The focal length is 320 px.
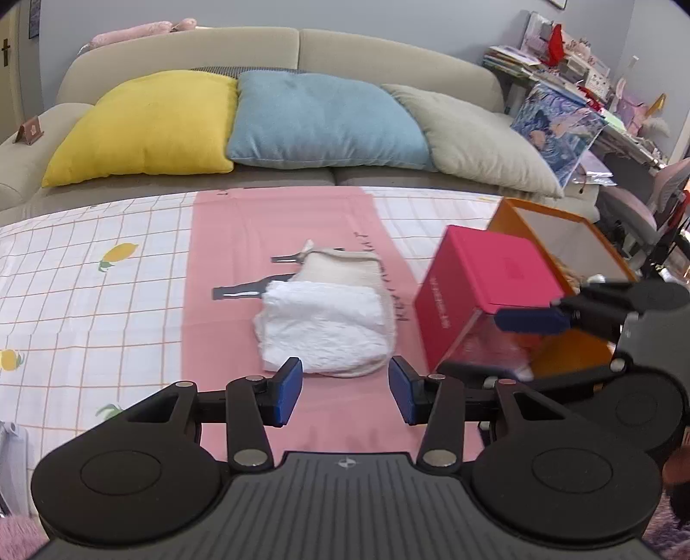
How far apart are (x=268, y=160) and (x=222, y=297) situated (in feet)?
0.99

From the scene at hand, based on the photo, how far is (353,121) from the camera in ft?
1.86

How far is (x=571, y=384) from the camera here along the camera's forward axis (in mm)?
105

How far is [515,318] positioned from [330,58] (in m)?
1.20

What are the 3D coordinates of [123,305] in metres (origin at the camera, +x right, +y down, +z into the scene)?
(-0.260, 0.020, 0.312)

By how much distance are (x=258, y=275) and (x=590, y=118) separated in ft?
3.40

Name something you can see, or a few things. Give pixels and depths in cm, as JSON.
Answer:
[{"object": "white towel", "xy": [326, 330], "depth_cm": 30.6}, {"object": "cream pouch", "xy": [345, 267], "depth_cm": 37.8}, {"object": "pink cloth", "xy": [276, 228], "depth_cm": 44.6}, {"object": "orange bin", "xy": [556, 224], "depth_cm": 45.5}, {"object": "red box", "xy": [483, 284], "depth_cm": 25.7}]

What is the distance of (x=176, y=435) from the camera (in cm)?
6.2

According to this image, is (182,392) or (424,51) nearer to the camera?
(182,392)

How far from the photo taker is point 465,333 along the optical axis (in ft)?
0.87

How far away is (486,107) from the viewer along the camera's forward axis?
1.24 m

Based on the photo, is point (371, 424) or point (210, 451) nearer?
point (210, 451)

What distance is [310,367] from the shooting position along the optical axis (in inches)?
11.45

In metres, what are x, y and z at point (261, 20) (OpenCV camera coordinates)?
(-0.344, -1.076, 0.927)

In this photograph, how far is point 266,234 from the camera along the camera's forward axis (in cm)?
43.4

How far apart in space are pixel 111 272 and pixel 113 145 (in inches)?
11.15

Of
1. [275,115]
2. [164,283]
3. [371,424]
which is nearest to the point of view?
[371,424]

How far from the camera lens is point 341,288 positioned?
13.06 inches
